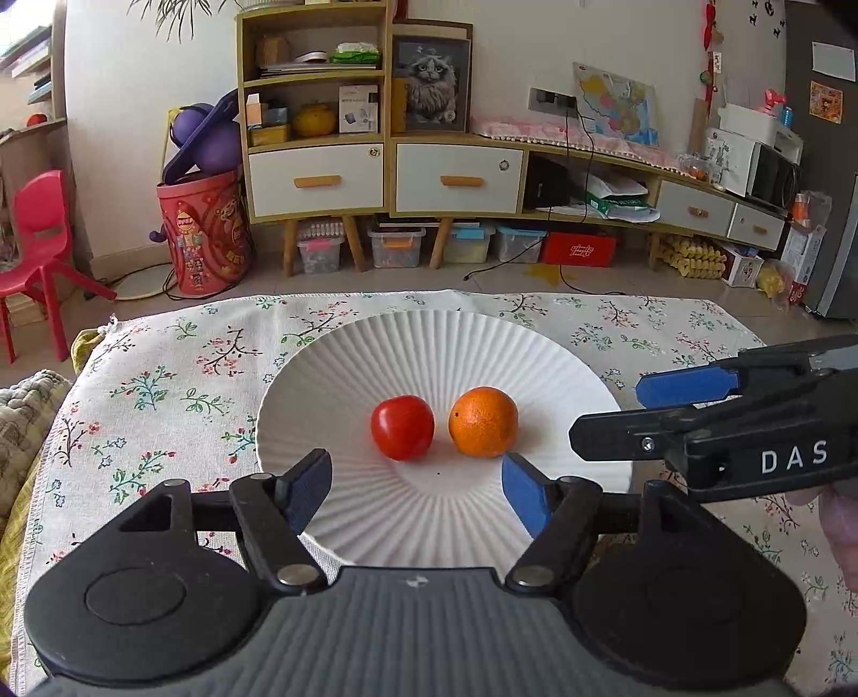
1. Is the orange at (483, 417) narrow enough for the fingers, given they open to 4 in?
Yes.
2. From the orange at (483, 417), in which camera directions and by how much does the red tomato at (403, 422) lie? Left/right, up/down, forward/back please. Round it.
2 in to the left, 0 in down, 0 in forward.
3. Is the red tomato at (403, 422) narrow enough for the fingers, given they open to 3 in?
Yes.
